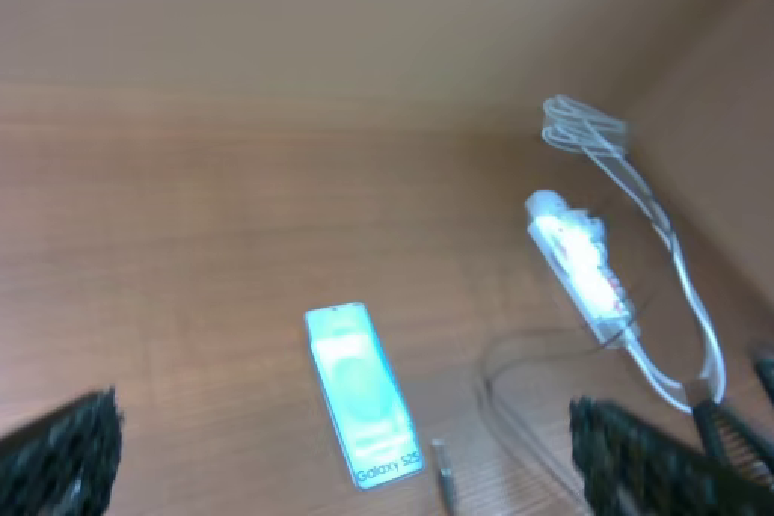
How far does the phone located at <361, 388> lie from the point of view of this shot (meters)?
0.464 m
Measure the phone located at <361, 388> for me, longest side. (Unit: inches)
6.8 in
